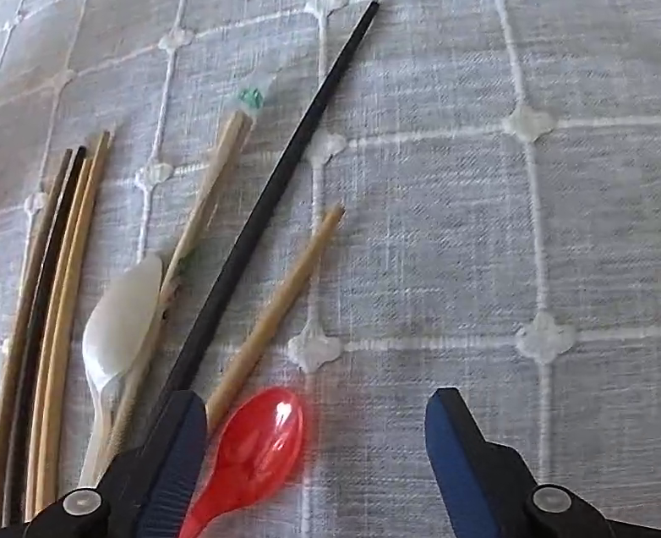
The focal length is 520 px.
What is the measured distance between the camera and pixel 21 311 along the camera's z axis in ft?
0.665

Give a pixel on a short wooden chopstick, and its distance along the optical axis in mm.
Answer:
[278,311], 168 mm

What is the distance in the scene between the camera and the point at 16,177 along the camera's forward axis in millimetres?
233

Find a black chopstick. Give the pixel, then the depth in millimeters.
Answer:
(281,173), 180 millimeters

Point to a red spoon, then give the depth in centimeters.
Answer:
[251,455], 15.6 centimeters

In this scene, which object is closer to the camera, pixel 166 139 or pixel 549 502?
pixel 549 502

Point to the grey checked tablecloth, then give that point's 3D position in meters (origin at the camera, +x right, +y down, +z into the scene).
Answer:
(569,96), at (0.082, -0.059, 0.157)

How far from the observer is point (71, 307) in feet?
0.649

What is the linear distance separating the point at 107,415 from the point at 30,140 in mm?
156

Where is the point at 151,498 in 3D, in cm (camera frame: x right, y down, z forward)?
(-3.0, 3.9, 7.9)

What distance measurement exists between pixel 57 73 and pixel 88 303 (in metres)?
0.137

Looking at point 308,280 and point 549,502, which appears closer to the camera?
point 549,502

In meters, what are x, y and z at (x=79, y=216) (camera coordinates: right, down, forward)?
(-0.108, -0.022, 0.205)

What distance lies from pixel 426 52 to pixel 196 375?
0.467ft

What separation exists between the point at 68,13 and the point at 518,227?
0.898ft

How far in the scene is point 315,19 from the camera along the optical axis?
0.197 m

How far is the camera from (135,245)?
197 mm

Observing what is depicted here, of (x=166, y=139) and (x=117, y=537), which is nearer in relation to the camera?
(x=117, y=537)

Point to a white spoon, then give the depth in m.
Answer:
(120, 315), 0.175 m

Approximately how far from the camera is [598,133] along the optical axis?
0.497 feet

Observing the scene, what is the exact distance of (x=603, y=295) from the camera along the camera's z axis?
0.140m

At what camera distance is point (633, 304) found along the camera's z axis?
0.137m
